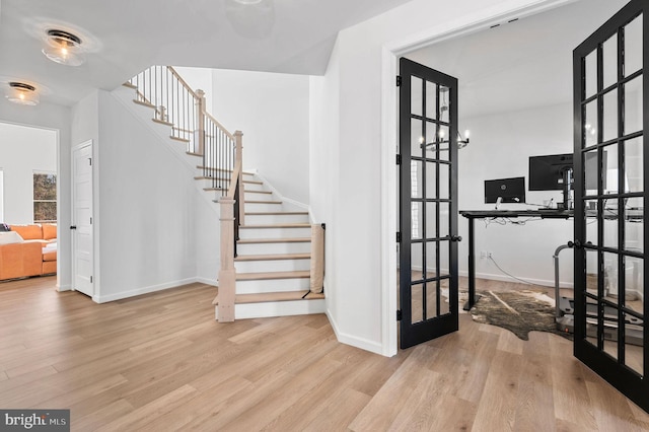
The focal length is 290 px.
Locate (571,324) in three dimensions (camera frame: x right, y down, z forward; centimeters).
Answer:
(224, 98, 268)

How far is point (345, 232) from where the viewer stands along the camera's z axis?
2490 millimetres

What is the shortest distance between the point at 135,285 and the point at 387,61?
409cm

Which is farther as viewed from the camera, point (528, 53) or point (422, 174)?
point (528, 53)

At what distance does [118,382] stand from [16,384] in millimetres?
653

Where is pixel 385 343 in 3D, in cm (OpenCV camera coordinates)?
(47, 97, 224)

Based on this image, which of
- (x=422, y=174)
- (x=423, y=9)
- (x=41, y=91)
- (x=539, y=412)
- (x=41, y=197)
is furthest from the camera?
(x=41, y=197)

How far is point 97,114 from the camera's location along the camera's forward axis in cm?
371

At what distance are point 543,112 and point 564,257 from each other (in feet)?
7.11

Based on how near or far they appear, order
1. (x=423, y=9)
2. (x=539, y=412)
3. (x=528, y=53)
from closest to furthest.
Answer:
(x=539, y=412)
(x=423, y=9)
(x=528, y=53)

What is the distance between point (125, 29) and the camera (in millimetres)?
2453

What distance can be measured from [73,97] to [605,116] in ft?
18.5

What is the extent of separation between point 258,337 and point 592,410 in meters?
2.26

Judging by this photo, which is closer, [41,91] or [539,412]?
[539,412]

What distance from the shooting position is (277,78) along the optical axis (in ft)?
18.0

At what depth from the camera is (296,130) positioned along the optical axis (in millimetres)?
5254

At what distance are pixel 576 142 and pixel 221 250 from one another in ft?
10.3

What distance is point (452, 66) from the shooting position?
325cm

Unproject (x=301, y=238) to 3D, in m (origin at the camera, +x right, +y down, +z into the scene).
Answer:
(-0.29, 0.29, 3.81)

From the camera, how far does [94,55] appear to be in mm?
2871

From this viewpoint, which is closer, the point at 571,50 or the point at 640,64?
the point at 640,64

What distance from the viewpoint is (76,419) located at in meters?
1.57

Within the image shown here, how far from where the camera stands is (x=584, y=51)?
207cm
